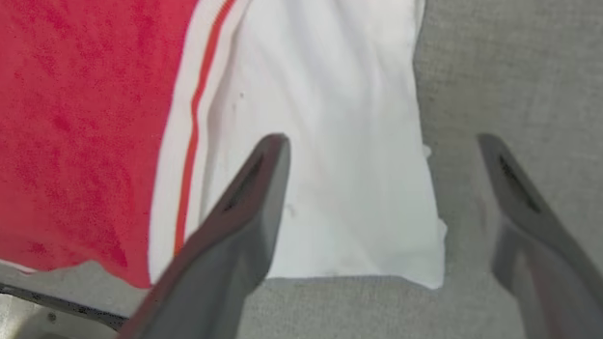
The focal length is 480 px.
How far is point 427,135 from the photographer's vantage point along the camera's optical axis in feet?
0.54

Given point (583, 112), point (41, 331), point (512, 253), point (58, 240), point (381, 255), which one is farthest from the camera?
point (41, 331)

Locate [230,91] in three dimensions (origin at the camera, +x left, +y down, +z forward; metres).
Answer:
(0.025, -0.028, 0.169)

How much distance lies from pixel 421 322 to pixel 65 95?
0.16m

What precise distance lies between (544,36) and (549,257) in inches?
4.12

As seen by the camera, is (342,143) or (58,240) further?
(58,240)

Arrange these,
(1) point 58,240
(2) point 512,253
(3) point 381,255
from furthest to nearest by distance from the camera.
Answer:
(1) point 58,240, (3) point 381,255, (2) point 512,253

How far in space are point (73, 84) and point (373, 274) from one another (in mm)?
129

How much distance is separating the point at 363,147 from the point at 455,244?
0.05 metres

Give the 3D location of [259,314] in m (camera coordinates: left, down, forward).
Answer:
(0.016, 0.058, 0.200)

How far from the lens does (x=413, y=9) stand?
151 mm

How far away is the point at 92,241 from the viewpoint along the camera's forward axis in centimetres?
19.7

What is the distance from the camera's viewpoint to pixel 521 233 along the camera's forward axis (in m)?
0.07

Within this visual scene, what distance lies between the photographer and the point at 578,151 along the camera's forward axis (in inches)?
6.01

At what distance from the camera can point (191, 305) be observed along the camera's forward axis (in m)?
0.07

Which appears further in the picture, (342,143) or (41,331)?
(41,331)

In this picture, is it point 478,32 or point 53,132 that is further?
point 53,132

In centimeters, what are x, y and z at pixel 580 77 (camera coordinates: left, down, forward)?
(-9.5, -3.1, 14.6)

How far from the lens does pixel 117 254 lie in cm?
19.6

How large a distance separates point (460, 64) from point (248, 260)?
107mm

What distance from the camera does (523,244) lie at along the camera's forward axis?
0.243 feet

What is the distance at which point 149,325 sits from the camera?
0.227 ft

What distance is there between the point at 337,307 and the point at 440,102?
91 millimetres
